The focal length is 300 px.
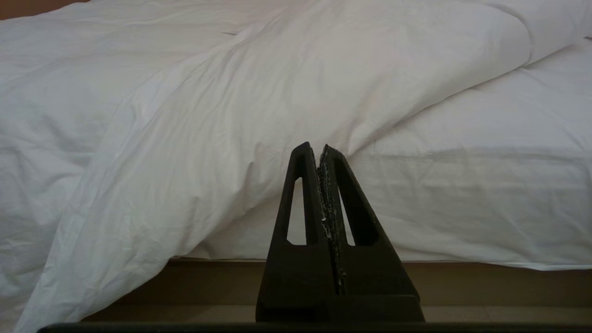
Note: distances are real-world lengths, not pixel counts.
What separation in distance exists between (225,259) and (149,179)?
0.705ft

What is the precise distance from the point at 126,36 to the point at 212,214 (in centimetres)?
54.5

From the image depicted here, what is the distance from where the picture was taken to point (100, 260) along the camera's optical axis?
0.38m

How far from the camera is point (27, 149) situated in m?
0.42

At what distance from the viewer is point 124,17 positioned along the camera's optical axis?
859mm

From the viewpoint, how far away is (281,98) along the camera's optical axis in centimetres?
40.1

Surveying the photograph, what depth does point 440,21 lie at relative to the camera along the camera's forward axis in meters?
0.50

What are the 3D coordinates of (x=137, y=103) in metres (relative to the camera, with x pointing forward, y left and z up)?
(0.432, 0.230, 0.090)

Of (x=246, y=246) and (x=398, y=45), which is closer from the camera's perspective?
(x=398, y=45)

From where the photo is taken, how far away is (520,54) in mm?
528

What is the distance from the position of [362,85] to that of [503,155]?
8.94 inches

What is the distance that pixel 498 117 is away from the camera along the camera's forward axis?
1.479 feet

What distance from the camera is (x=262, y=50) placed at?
46.4 centimetres

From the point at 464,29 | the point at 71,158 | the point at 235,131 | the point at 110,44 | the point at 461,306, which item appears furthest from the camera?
the point at 461,306

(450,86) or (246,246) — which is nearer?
(450,86)

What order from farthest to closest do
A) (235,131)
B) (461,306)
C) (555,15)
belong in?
(461,306) → (555,15) → (235,131)

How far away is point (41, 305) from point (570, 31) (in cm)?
99.2

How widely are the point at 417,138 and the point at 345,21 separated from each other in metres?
0.23

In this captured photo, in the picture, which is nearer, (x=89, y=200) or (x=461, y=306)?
(x=89, y=200)

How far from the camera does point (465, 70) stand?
1.469 ft

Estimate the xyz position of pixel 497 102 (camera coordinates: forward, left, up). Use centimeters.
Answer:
(48.1, -32.3, 10.3)

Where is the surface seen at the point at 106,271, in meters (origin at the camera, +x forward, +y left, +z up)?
(0.385, 0.245, -0.135)

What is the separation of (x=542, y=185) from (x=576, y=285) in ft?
1.66
